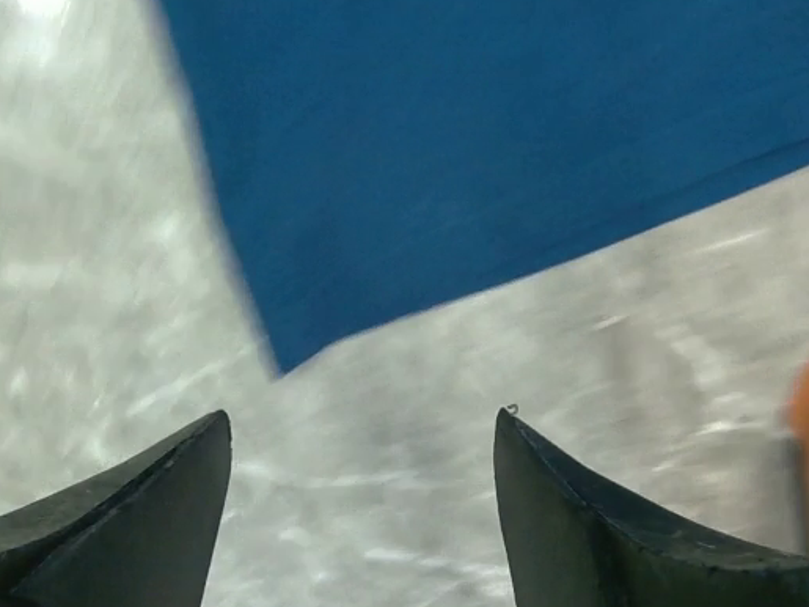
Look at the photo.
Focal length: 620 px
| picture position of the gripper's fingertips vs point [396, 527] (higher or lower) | higher |
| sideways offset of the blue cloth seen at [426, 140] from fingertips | right 0.020 metres |
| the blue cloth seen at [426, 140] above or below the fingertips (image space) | above |
